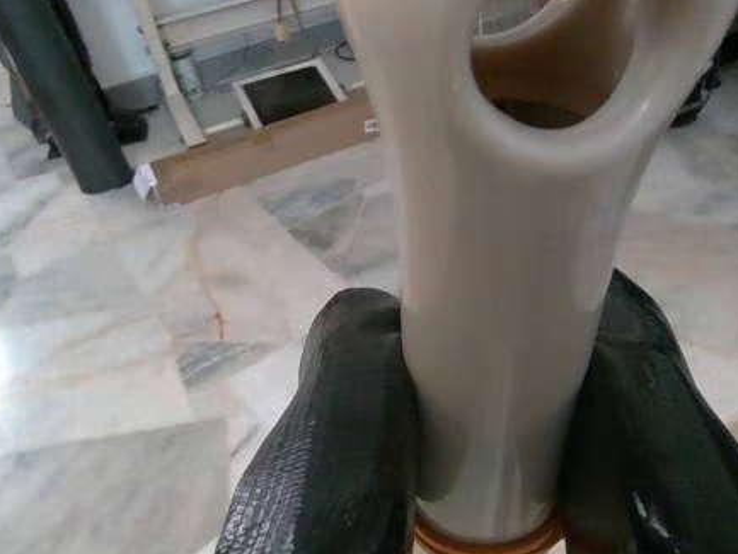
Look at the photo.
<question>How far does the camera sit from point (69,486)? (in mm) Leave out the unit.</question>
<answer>1059</answer>
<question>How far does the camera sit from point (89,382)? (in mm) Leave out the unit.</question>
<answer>1226</answer>
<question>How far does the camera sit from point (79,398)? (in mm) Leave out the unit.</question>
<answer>1200</answer>
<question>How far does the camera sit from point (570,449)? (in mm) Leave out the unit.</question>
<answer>81</answer>
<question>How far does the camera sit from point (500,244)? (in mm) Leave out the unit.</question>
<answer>62</answer>
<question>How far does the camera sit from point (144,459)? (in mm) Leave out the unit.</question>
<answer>1074</answer>
